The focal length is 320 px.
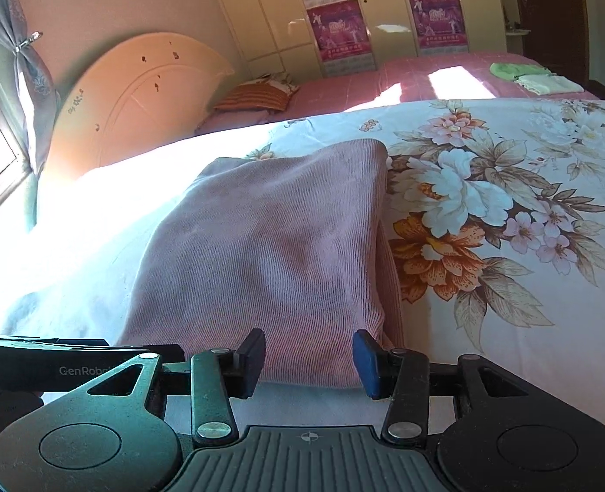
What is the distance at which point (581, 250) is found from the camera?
194 millimetres

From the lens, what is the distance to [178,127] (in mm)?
1481

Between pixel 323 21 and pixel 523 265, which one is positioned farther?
pixel 323 21

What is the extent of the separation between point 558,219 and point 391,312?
190 mm

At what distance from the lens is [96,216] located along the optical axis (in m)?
0.520

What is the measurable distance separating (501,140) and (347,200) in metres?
0.240

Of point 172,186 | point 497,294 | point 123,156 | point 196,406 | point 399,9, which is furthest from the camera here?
point 399,9

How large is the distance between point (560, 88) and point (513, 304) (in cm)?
136.7

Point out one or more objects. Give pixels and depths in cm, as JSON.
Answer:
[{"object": "striped pillow", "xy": [258, 95], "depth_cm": 164.5}, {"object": "pink bedspread", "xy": [397, 76], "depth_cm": 143.7}, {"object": "headboard", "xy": [136, 93], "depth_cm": 119.1}]

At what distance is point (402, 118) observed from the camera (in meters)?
0.442

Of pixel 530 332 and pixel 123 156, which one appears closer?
pixel 530 332

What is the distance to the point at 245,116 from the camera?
1.581 m

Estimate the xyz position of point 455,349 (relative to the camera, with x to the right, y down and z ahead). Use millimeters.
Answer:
(98, 66, 184)

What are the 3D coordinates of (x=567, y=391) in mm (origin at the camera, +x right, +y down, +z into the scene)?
(159, 85, 131)

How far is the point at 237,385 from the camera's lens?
91 mm

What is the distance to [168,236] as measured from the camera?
28.5 cm

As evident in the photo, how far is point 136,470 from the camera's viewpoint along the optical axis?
1.58 inches

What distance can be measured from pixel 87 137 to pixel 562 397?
53.12 inches
